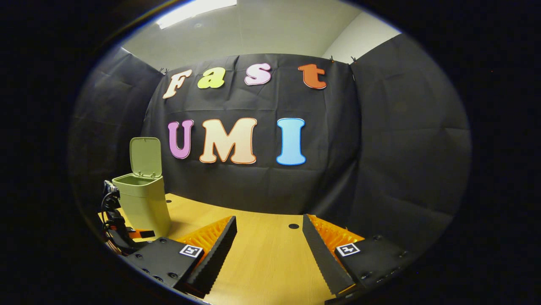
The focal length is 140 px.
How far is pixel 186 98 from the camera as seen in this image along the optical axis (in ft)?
2.74

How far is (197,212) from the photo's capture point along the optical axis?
2.149ft

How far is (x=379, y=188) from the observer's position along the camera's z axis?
521 millimetres

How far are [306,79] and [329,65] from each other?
32.3 cm

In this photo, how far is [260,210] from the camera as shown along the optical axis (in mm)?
765

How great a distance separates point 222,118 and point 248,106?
0.626 feet

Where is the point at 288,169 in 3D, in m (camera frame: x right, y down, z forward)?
(0.097, 0.084, 0.750)

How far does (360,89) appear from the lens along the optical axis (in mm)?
709

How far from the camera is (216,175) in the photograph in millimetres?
787

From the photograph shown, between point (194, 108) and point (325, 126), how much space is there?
0.91m

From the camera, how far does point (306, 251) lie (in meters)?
0.39

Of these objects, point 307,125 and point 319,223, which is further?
point 307,125

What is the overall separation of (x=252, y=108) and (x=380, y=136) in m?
0.79

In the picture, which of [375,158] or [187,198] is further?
[187,198]

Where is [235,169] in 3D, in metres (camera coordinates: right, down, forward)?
(-0.210, 0.091, 0.777)

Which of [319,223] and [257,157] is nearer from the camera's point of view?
[319,223]

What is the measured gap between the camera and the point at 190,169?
2.631 feet

